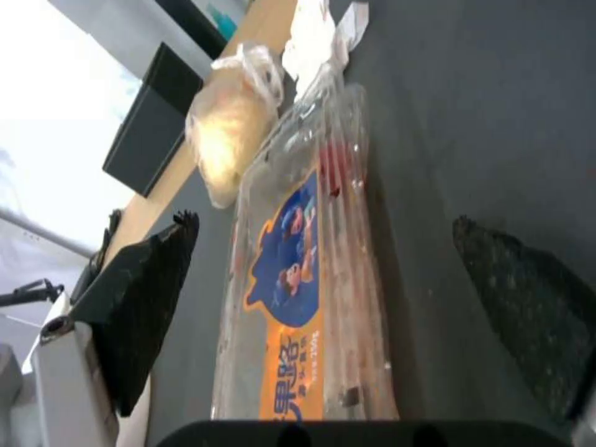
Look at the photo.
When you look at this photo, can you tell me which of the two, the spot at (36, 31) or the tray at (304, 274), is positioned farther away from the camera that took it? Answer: It would be the spot at (36, 31).
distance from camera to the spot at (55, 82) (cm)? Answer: Close to 62.5 cm.
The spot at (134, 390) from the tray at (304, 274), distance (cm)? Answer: Around 10.2 cm.
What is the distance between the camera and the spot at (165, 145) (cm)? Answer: Somewhere near 61.2 cm.
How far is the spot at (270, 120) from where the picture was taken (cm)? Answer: Estimated at 28.2 cm.
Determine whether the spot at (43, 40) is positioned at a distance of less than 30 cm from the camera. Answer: no
